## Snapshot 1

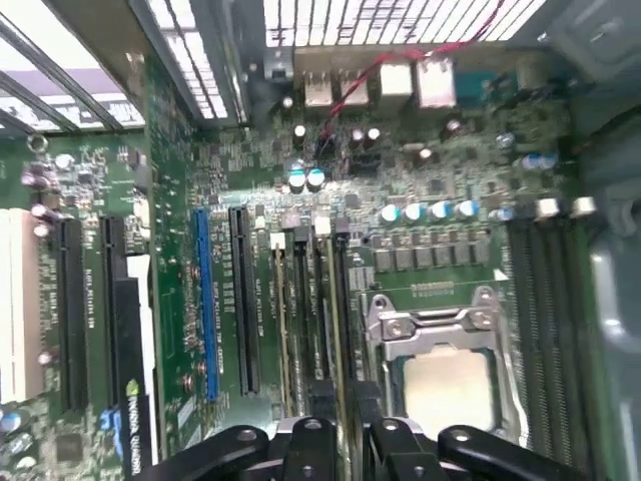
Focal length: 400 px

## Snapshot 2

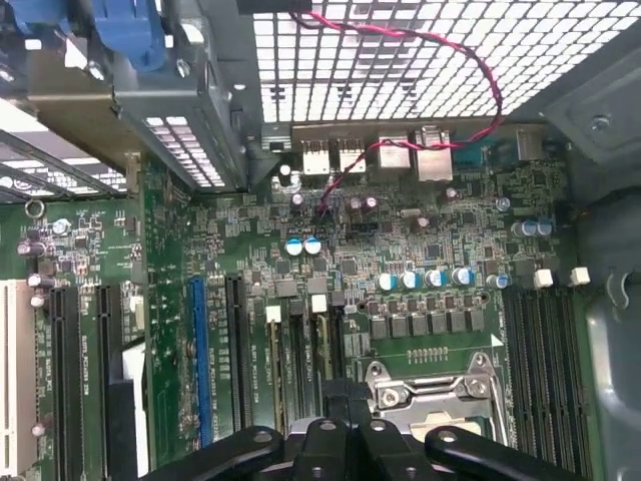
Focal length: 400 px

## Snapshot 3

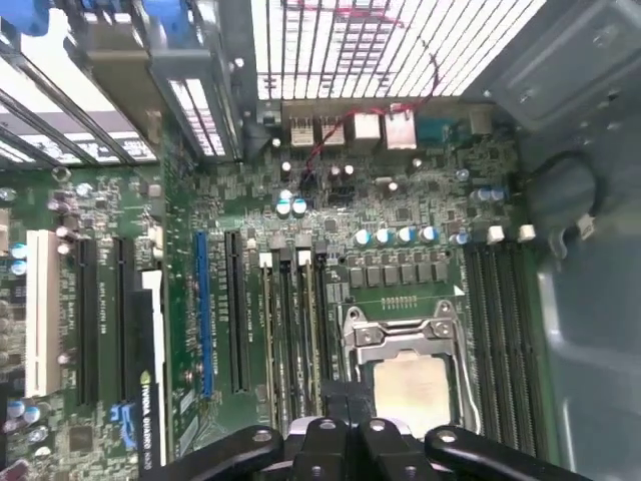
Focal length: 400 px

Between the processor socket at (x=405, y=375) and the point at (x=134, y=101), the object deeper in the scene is the processor socket at (x=405, y=375).
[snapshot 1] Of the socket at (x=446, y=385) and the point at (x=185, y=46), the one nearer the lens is the point at (x=185, y=46).
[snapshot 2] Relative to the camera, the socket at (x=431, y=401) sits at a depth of 19.8 centimeters.
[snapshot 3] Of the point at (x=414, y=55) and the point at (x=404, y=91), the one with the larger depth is the point at (x=404, y=91).
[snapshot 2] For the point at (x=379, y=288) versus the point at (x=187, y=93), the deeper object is the point at (x=379, y=288).
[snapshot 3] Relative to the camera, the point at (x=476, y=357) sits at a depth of 23.8 centimeters.
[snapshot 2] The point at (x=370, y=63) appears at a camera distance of 12.7 centimeters.
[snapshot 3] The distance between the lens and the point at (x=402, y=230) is 23.6 centimeters.
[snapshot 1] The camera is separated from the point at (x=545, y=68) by 20.0 centimeters.
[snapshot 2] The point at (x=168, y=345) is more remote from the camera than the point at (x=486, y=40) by 2.7 centimeters.
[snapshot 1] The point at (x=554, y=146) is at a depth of 21.7 centimeters.
